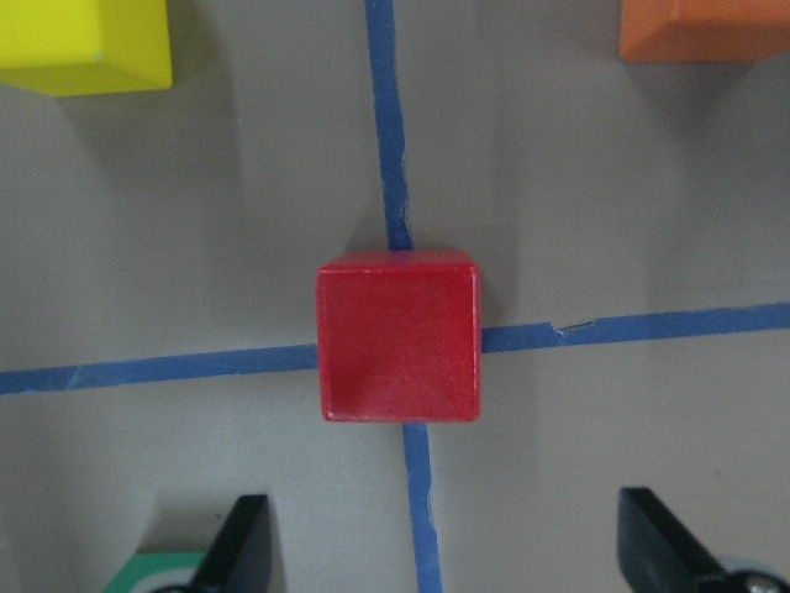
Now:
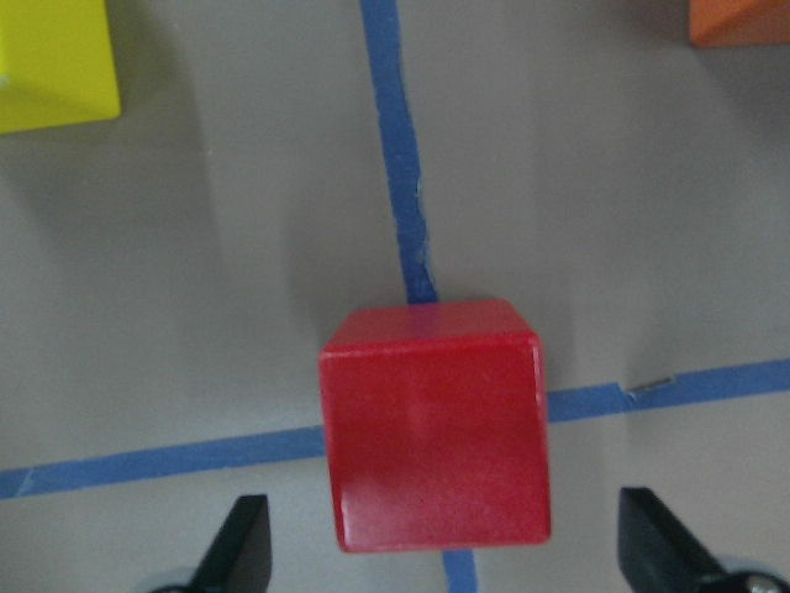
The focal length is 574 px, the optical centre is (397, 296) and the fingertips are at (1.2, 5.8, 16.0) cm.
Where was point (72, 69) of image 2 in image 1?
[141, 49]
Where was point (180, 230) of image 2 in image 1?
[213, 181]
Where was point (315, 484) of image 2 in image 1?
[306, 391]
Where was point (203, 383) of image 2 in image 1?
[223, 305]
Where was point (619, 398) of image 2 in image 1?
[550, 335]
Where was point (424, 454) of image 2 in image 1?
[389, 349]
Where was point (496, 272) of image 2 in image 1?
[459, 229]
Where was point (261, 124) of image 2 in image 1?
[282, 100]
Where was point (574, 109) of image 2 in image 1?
[527, 104]
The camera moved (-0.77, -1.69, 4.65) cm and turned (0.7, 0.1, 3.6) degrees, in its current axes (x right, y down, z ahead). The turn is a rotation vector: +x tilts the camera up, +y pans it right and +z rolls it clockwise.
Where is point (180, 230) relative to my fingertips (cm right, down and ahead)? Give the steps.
Match in image 1: (213, 181)
Lens distortion: small
With the camera's turn undone = (213, 181) rotated by (-0.7, -0.1, -3.6) degrees = (206, 200)
Parallax in y = 200 - 230 = -30 px
Pixels from centre = 200 - 296 = -96 px
Depth = (focal length * move down - pixels from centre * move ahead) / parallax = (574 * (-1.69) - (-96) * 4.65) / (-30) = (-970.06 - (-446.4)) / (-30) = -523.66 / (-30) = 17.5 cm
Right of the camera = (x - centre x) * depth / focal length = (180 - 397) * 17.5 / 574 = -6.6 cm
Down from the camera = (y - centre y) * depth / focal length = (230 - 296) * 17.5 / 574 = -2.0 cm
Offset = (right, down, depth) - fingertips = (-6.6, -2.0, 17.5) - (1.2, 5.8, 16.0) = (-7.8, -7.8, 1.5) cm
Between the fingers? no
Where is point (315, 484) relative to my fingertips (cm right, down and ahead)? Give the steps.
Match in image 1: (306, 391)
Lens distortion: small
With the camera's turn undone = (306, 391) rotated by (-0.7, -0.1, -3.6) degrees = (311, 404)
Parallax in y = 404 - 484 = -80 px
Pixels from centre = 404 - 296 = 108 px
Depth = (focal length * move down - pixels from centre * move ahead) / parallax = (574 * (-1.69) - 108 * 4.65) / (-80) = (-970.06 - 502.2) / (-80) = -1472.26 / (-80) = 18.4 cm
Right of the camera = (x - centre x) * depth / focal length = (315 - 397) * 18.4 / 574 = -2.6 cm
Down from the camera = (y - centre y) * depth / focal length = (484 - 296) * 18.4 / 574 = 6.0 cm
Offset = (right, down, depth) - fingertips = (-2.6, 6.0, 18.4) - (1.2, 5.8, 16.0) = (-3.8, 0.2, 2.4) cm
Between the fingers? no
